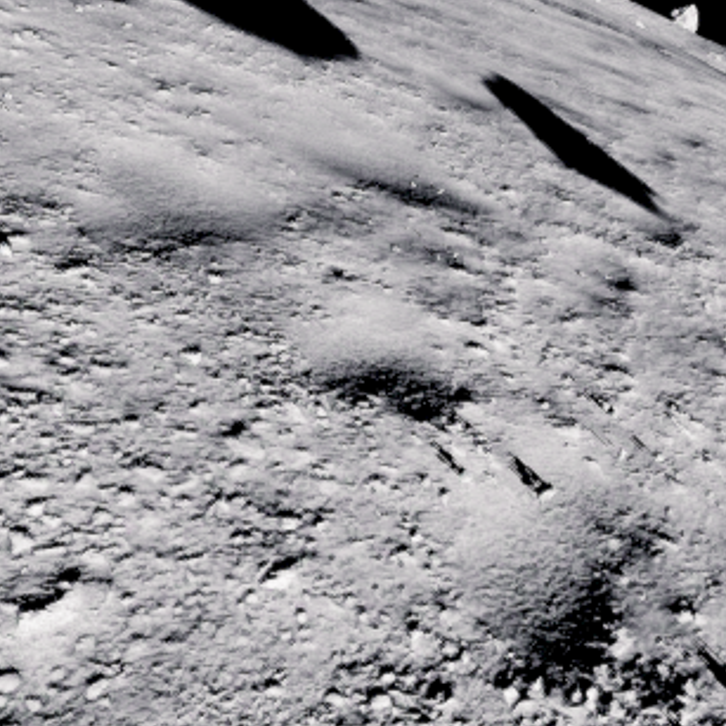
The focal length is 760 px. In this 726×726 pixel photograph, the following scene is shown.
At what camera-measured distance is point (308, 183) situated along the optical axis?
4.12 metres

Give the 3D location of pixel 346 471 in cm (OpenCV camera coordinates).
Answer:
(-5, 34, 256)

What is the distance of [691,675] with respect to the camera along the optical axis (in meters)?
2.43

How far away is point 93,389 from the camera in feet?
7.97

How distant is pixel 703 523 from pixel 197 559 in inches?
79.3

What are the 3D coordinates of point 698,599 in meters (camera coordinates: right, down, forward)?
(1.17, 0.80, 2.70)

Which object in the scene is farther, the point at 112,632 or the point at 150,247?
the point at 150,247

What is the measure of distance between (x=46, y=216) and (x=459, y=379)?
1797mm

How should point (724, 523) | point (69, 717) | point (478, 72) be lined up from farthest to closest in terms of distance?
point (478, 72) > point (724, 523) > point (69, 717)

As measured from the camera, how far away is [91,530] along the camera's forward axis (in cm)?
207

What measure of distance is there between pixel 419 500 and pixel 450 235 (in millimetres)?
2099

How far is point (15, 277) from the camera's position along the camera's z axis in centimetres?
268

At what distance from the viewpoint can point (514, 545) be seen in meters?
2.58

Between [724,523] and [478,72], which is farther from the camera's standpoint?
[478,72]

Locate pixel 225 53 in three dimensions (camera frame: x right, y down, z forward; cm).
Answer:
(-99, -226, 527)

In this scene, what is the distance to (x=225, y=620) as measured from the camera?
2.02 m

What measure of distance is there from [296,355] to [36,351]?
0.91 meters

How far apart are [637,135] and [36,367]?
7.67m

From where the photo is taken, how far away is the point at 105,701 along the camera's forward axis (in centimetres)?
178

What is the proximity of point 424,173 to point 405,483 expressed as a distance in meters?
2.82

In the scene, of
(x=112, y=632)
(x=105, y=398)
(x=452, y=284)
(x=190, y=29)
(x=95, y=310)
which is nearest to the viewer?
(x=112, y=632)

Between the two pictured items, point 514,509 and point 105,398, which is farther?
point 514,509

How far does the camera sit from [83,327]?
2.62 meters
